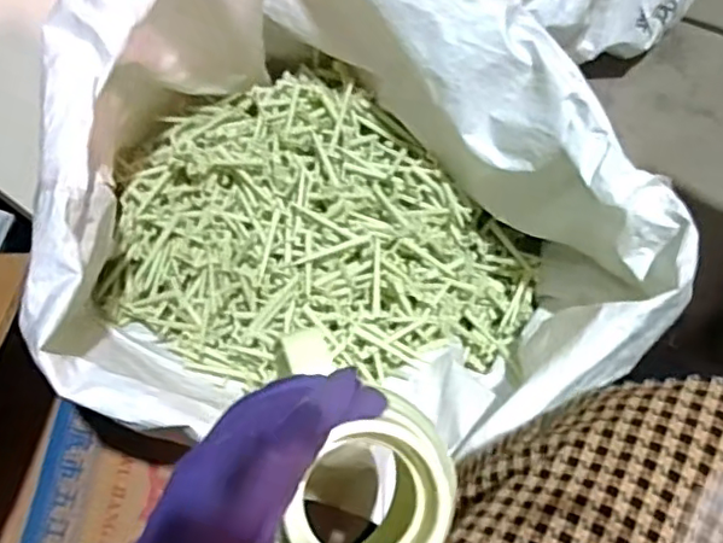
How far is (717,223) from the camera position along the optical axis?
1.014 meters

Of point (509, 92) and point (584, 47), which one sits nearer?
point (509, 92)

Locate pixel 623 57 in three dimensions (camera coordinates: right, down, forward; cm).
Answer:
(45.2, -36.3, 120.8)

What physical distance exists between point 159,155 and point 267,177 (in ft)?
0.618

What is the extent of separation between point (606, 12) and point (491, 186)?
1.553 ft

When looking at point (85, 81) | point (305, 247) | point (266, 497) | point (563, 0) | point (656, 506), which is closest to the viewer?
point (266, 497)

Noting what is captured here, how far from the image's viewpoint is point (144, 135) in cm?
99.4

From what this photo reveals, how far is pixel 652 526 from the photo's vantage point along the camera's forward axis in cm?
36.8

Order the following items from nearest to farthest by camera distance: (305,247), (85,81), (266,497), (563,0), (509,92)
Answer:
(266,497), (85,81), (509,92), (305,247), (563,0)

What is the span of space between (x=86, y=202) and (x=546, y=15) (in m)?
0.790

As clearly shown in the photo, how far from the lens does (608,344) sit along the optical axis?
0.631m

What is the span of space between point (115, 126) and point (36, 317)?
1.189 feet

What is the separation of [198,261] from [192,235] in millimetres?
33

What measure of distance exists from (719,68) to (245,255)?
3.122 ft

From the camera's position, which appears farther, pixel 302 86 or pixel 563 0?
pixel 563 0

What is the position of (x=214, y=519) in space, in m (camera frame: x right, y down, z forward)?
(-0.065, 0.112, 0.302)

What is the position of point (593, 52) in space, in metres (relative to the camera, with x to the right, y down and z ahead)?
(0.394, -0.365, 1.193)

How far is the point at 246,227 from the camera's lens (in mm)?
867

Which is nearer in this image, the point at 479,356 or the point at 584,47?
the point at 479,356

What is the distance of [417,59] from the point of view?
30.88 inches

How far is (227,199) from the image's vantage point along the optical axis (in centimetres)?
90.1

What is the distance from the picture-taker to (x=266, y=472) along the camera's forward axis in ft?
0.956

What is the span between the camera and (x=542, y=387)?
2.097 ft
